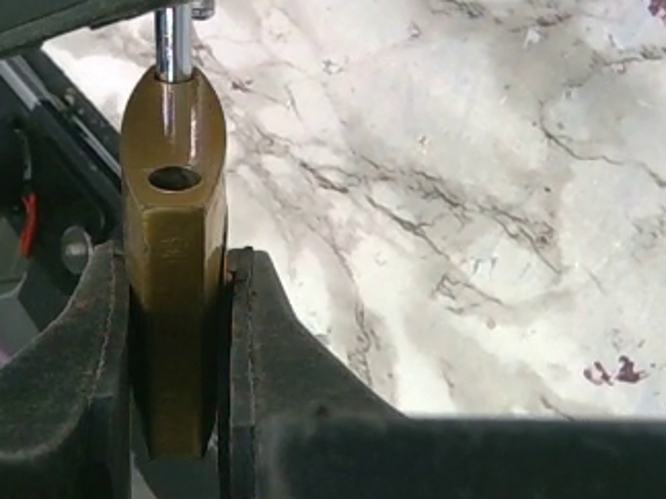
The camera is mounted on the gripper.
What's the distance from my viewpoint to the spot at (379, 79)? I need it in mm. 364 mm
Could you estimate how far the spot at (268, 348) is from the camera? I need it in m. 0.098 m
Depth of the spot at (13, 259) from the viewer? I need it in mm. 543 mm
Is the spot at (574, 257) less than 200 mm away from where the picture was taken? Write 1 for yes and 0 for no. 0
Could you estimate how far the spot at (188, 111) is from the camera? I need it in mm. 126 mm
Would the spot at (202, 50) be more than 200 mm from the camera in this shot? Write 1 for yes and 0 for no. 1
